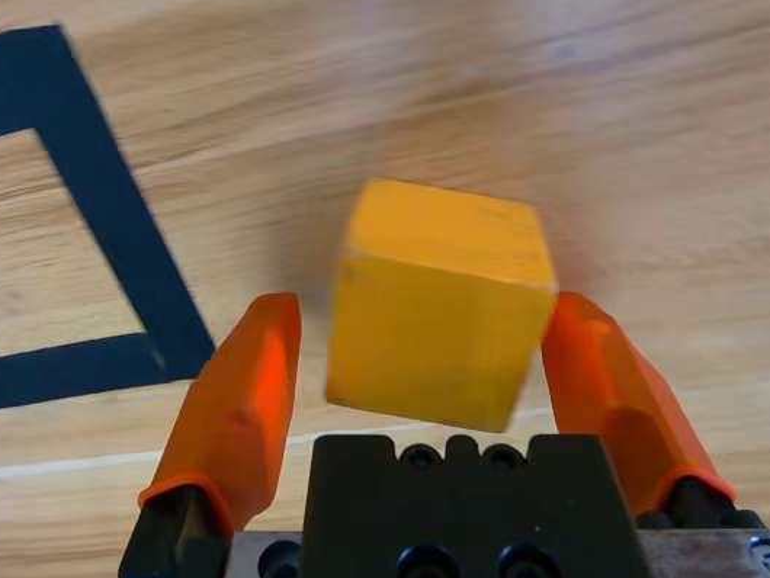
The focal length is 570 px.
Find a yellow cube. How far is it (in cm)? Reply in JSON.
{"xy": [446, 288], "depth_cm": 10.8}
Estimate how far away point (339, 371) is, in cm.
12.2
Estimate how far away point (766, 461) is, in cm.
17.4
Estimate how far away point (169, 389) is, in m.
0.179
